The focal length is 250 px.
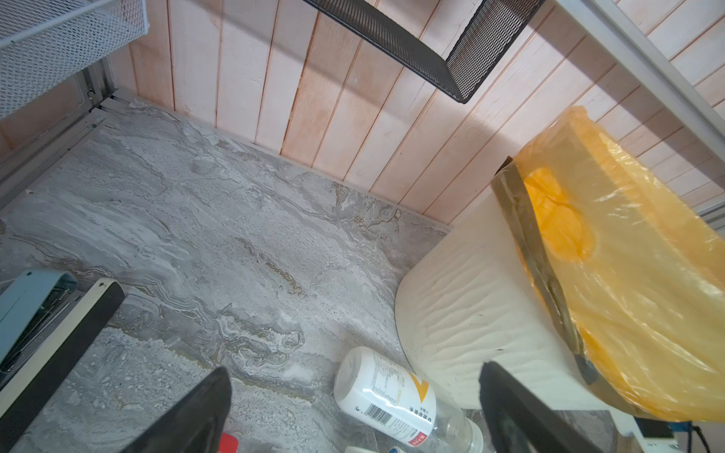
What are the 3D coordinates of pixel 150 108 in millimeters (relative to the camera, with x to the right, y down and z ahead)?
(-325, -186, 404)

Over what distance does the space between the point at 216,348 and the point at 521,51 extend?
551 millimetres

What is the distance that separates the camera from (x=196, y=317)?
0.938ft

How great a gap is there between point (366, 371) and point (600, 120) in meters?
0.558

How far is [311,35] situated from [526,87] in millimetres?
346

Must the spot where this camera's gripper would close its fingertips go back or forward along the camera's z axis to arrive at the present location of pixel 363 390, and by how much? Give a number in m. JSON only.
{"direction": "forward", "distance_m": 0.164}

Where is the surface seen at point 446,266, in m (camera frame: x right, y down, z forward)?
(0.112, 0.038, 0.311)

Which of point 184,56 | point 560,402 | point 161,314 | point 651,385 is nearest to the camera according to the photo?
point 651,385

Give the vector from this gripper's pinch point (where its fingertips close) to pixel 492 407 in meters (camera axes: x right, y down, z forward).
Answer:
(0.047, 0.004, -0.008)

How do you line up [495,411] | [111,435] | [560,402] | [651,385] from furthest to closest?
[560,402] > [111,435] > [651,385] > [495,411]

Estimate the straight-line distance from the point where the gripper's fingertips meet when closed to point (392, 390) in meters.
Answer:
0.208

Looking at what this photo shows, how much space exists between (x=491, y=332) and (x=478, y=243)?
0.084m

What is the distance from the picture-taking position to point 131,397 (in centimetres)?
23.2

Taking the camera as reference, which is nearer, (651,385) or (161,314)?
(651,385)

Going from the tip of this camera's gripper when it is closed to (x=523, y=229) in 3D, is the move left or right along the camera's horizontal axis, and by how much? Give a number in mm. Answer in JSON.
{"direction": "right", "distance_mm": 137}

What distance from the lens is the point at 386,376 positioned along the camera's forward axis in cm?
27.4

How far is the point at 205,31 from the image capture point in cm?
36.2

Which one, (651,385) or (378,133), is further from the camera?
(378,133)

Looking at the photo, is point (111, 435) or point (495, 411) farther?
point (111, 435)

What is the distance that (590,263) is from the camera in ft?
0.559

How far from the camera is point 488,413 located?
0.293ft

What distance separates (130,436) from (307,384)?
0.160 meters

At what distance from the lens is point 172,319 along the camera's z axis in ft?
0.903

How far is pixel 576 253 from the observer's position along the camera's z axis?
0.178 m

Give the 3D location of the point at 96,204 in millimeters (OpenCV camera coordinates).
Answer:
(-306, -33, 301)

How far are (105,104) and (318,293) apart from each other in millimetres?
425

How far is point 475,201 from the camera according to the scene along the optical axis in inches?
23.11
